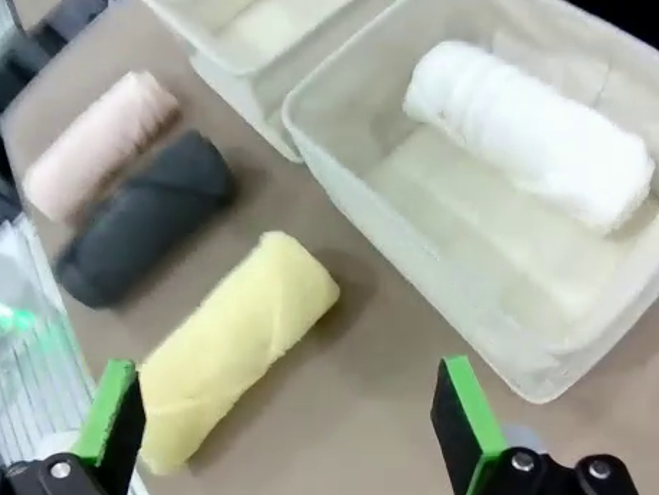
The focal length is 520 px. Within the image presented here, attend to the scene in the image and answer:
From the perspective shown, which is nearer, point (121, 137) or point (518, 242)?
point (518, 242)

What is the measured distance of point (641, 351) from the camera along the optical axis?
0.338 metres

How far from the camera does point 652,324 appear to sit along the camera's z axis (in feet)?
1.122

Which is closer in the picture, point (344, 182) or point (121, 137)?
point (344, 182)

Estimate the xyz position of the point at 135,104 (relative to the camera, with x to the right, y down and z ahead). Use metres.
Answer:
(-0.224, -0.168, 0.569)

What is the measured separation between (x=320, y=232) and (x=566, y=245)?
0.706 ft

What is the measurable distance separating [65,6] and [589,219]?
1.571m

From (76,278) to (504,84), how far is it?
42.3 centimetres

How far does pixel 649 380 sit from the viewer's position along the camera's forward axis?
32.8 centimetres

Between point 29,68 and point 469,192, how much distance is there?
166.1 cm

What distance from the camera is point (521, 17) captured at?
39.6 cm

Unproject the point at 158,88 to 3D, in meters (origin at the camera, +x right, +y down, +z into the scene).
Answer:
(-0.201, -0.190, 0.583)

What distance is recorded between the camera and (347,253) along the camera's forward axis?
0.456 meters

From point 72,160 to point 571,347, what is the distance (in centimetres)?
55.5

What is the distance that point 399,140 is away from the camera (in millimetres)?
480

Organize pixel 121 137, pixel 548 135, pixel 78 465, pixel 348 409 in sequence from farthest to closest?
pixel 121 137, pixel 348 409, pixel 548 135, pixel 78 465

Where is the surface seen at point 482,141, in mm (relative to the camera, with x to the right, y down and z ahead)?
(117, -80, 385)

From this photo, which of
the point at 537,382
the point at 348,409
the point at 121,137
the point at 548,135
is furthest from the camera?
the point at 121,137

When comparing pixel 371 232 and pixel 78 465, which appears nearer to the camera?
pixel 78 465

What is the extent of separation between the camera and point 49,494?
8.2 cm

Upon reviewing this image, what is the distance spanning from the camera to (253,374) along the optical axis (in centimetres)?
40.1

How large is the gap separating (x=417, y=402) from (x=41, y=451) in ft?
1.969

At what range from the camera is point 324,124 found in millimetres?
422
